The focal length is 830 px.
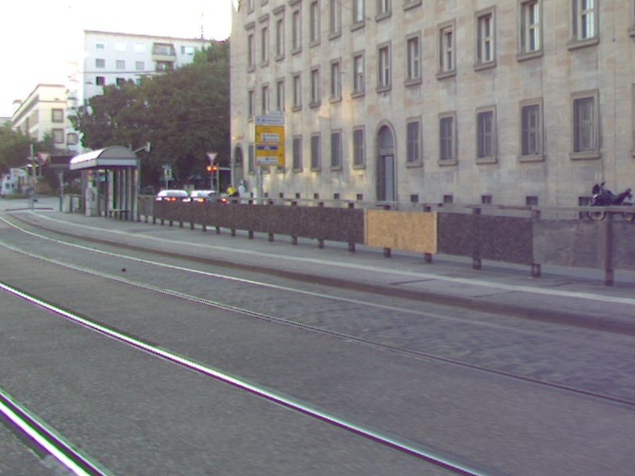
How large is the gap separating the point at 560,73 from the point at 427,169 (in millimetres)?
11037

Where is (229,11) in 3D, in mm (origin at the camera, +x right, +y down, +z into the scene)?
(-7297, -18560, 71136)

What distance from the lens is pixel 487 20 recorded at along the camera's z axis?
35009 mm

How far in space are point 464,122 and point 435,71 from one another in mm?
3639

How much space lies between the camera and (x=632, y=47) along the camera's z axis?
87.8 ft

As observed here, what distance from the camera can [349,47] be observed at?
4872 centimetres

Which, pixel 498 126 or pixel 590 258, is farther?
pixel 498 126

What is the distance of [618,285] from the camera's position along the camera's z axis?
11828 mm

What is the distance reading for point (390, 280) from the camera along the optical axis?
12.4m

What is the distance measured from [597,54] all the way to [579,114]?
7.76ft

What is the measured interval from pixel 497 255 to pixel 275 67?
1969 inches

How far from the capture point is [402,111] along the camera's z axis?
42.8 meters

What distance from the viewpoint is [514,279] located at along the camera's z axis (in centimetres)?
1194

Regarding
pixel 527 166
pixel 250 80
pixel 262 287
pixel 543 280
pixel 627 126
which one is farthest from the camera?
pixel 250 80

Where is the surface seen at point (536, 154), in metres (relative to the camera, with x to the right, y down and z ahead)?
(8.82, -3.24, 32.55)

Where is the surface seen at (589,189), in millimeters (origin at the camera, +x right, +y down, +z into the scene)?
(9924, -1690, 29306)

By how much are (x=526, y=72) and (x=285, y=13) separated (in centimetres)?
2974

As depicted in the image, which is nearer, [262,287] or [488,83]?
[262,287]

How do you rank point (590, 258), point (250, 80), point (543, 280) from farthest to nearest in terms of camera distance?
point (250, 80), point (543, 280), point (590, 258)

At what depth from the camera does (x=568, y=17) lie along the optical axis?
29.8 meters

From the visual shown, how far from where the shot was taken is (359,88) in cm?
4851

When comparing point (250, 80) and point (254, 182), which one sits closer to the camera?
point (254, 182)

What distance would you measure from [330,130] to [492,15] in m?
18.6
